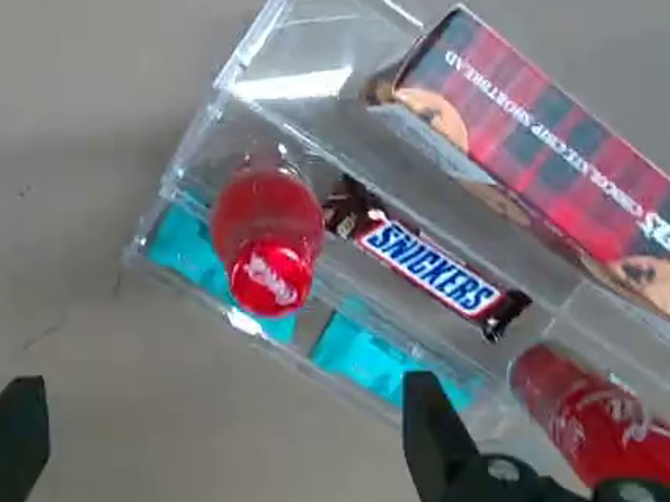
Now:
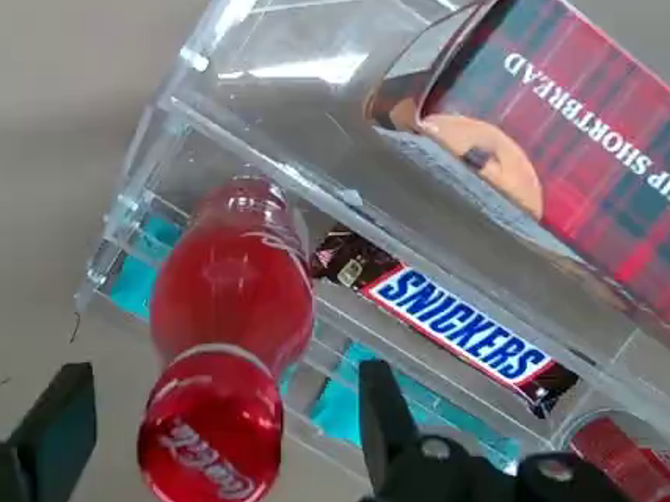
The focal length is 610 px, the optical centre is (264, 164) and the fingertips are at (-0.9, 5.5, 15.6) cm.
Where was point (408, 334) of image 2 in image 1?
[390, 276]
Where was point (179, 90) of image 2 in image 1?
[231, 78]
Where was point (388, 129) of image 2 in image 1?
[376, 106]
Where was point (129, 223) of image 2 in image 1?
[175, 189]
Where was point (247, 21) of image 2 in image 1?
[277, 32]
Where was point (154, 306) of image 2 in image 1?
[217, 222]
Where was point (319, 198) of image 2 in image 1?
[326, 159]
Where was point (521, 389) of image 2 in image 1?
[477, 320]
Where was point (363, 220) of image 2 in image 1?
[357, 177]
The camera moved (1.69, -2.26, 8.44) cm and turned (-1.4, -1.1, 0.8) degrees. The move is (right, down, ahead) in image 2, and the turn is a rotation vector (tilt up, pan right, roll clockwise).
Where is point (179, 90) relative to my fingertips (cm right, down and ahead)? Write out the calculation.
In image 1: (231, 78)
Lens distortion: small
With the camera's turn undone = (231, 78) rotated by (1.4, 1.1, -0.8) degrees = (241, 63)
Shift in x = 241 - 179 = 62 px
Pixels from centre = 241 - 264 = -23 px
Depth = (focal length × move right - pixels from centre × move ahead) / shift = (610 × 1.69 - (-23) × 8.44) / 62 = (1030.9 - (-194.12)) / 62 = 1225.02 / 62 = 19.8 cm
Right of the camera = (x - centre x) × depth / focal length = (179 - 264) × 19.8 / 610 = -2.8 cm
Down from the camera = (y - centre y) × depth / focal length = (90 - 164) × 19.8 / 610 = -2.4 cm
Offset = (right, down, depth) - fingertips = (-2.8, -2.4, 19.8) - (-0.9, 5.5, 15.6) = (-1.9, -7.9, 4.2) cm
Between the fingers? no
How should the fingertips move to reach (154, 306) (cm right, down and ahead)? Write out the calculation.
In image 1: (217, 222)
Lens distortion: small
With the camera's turn undone = (217, 222) rotated by (1.4, 1.1, -0.8) degrees = (230, 207)
Shift in y = 207 - 306 = -99 px
Pixels from centre = 207 - 164 = 43 px
Depth = (focal length × move down - pixels from centre × move ahead) / shift = (610 × (-2.26) - 43 × 8.44) / (-99) = (-1378.6 - 362.92) / (-99) = -1741.52 / (-99) = 17.6 cm
Right of the camera = (x - centre x) × depth / focal length = (154 - 264) × 17.6 / 610 = -3.2 cm
Down from the camera = (y - centre y) × depth / focal length = (306 - 164) × 17.6 / 610 = 4.1 cm
Offset = (right, down, depth) - fingertips = (-3.2, 4.1, 17.6) - (-0.9, 5.5, 15.6) = (-2.3, -1.4, 2.0) cm
Between the fingers? no
